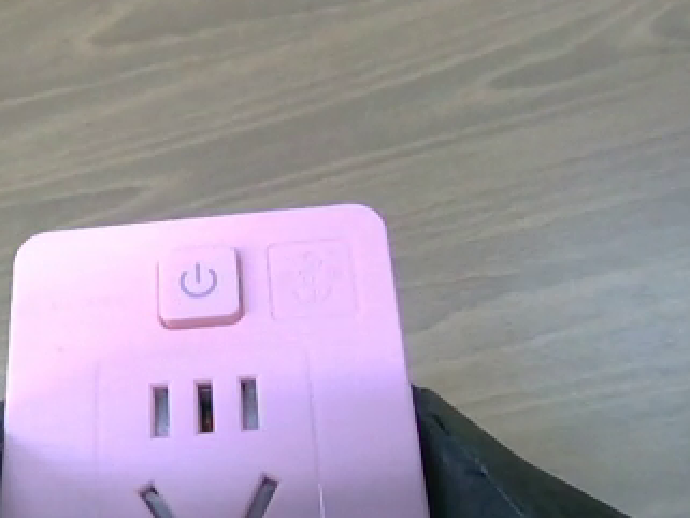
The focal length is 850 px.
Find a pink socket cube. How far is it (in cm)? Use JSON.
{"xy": [207, 467], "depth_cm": 11.8}
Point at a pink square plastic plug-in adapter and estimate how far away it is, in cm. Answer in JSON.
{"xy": [198, 342], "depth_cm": 12.4}
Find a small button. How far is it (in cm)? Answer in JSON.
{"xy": [198, 286], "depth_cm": 12.5}
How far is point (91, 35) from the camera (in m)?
0.38
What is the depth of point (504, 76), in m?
0.32
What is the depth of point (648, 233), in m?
0.29
